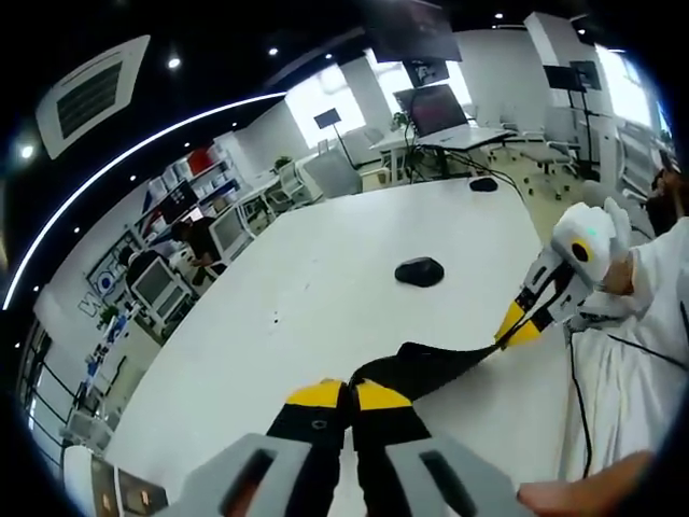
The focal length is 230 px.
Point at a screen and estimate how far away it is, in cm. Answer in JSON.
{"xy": [436, 108], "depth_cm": 73.7}
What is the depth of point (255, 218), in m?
4.66
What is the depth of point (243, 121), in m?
4.46
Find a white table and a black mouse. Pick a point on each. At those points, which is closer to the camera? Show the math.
White table: at (312, 311), depth ≈ 50.4 cm
Black mouse: at (419, 271), depth ≈ 42.2 cm
Comparison: 42.2 < 50.4
Answer: black mouse
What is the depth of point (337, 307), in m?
0.48
